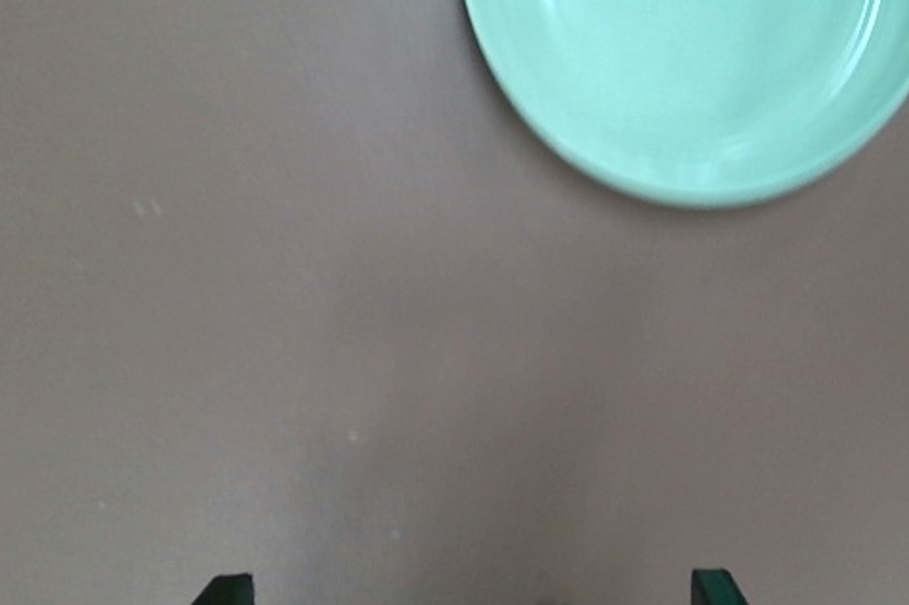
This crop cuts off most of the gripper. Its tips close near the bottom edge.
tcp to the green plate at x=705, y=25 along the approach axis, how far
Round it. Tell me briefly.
16cm along the approach axis.
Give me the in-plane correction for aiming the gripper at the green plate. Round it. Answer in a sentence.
The move is 9cm right and 16cm up.
